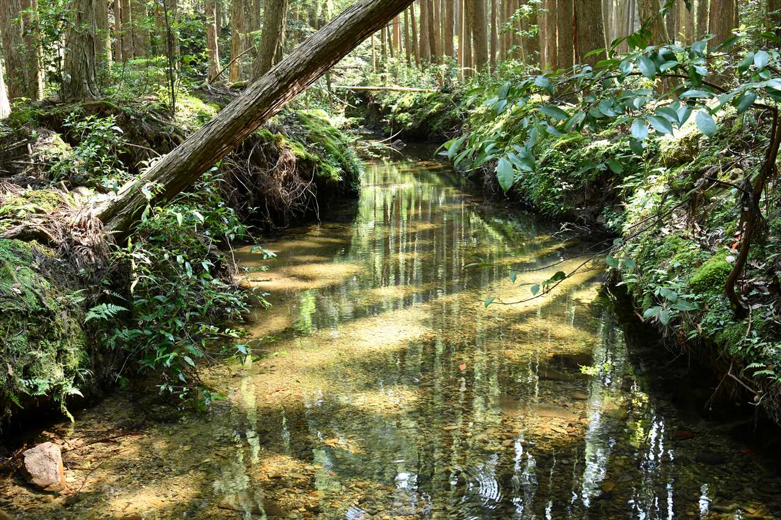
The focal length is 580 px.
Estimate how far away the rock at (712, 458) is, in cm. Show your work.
Opposite edges: (695, 456), (726, 459)
Real size ~ 20.1 cm
Size in the image = sqrt((726 - 695)**2 + (459 - 456)**2) = 31 px
Distance = focal length * real size / size in the image = 580 * 20.1 / 31 = 376.1 cm
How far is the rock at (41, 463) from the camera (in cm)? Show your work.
Opposite edges: (47, 441), (47, 490)
Real size ~ 30.1 cm
Size in the image = 490 - 441 = 49 px
Distance = focal length * real size / size in the image = 580 * 30.1 / 49 = 356.3 cm
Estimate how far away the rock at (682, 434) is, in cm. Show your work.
Opposite edges: (669, 435), (694, 434)
Real size ~ 17.4 cm
Size in the image = sqrt((694 - 669)**2 + (435 - 434)**2) = 25 px
Distance = focal length * real size / size in the image = 580 * 17.4 / 25 = 403.7 cm
